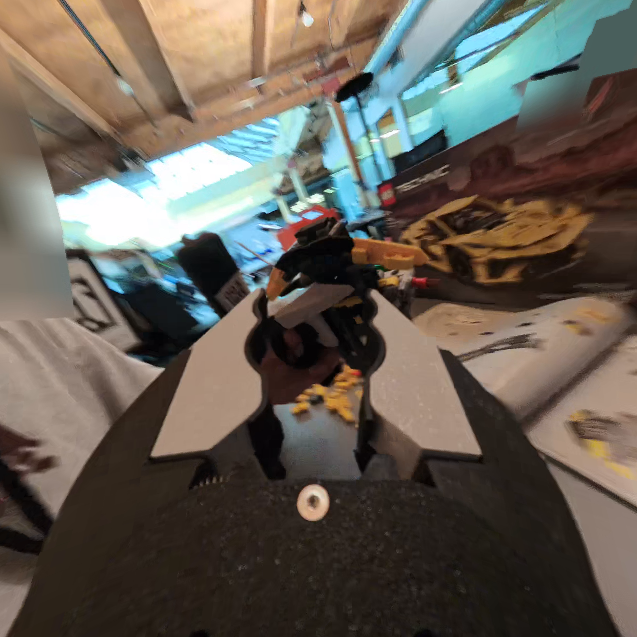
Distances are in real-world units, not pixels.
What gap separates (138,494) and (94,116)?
5061mm

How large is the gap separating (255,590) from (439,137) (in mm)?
1682

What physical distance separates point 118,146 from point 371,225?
429.4 cm

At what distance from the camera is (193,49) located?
3392mm

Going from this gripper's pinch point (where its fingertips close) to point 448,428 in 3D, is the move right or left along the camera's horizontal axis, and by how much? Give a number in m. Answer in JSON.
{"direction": "right", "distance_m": 0.033}

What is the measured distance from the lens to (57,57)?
2.711m

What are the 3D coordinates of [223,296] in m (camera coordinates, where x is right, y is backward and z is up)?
(-0.096, -0.271, 0.022)

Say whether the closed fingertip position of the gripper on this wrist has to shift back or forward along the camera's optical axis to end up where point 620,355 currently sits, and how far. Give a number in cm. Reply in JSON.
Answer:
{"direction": "forward", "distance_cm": 12.3}

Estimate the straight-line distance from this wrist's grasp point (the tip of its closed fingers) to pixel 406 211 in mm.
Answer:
460

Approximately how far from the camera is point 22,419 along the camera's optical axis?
241 millimetres

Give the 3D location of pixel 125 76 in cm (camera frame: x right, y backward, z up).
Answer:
(-234.5, -325.5, 294.3)

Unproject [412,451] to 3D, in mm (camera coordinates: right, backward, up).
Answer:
(22, -63, -31)

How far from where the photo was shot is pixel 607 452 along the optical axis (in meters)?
0.208

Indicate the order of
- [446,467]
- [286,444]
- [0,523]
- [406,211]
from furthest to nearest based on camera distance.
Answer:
[406,211]
[286,444]
[0,523]
[446,467]

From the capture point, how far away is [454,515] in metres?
0.048

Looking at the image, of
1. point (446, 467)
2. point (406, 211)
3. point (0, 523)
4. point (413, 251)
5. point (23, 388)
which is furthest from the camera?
point (406, 211)

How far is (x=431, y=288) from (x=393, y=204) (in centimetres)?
19.1

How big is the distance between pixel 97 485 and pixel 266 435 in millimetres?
335

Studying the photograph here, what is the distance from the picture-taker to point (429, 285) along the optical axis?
0.567 meters

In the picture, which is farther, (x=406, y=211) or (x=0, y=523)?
(x=406, y=211)

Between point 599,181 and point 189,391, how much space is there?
1.442 ft

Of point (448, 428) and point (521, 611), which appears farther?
point (448, 428)

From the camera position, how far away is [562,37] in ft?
9.642

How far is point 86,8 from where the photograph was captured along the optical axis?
8.018 ft

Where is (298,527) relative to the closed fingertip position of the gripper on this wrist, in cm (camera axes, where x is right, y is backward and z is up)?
(-0.3, 10.6, -5.1)

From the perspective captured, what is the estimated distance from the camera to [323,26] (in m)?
3.897

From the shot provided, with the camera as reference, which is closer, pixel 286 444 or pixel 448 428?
pixel 448 428
